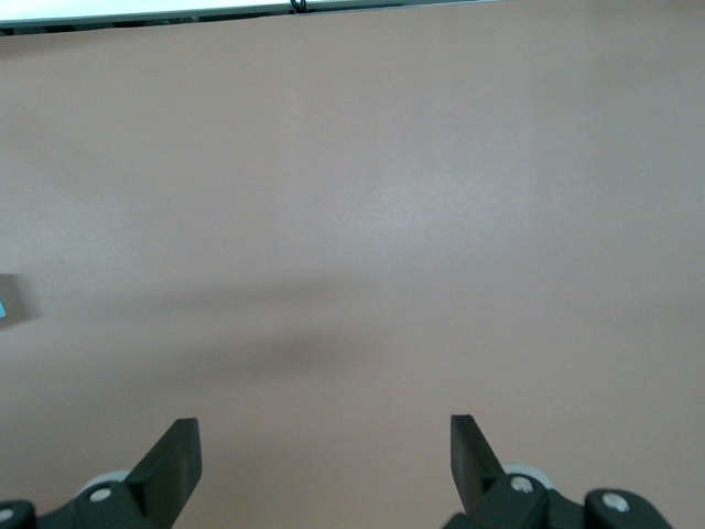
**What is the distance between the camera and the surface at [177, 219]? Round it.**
0.57 meters

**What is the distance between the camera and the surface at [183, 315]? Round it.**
0.57 meters

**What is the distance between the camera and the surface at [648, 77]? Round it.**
0.55 meters

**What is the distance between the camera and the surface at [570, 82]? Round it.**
0.55 meters

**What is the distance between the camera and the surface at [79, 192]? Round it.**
0.56 meters

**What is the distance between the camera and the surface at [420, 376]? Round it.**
0.58 meters

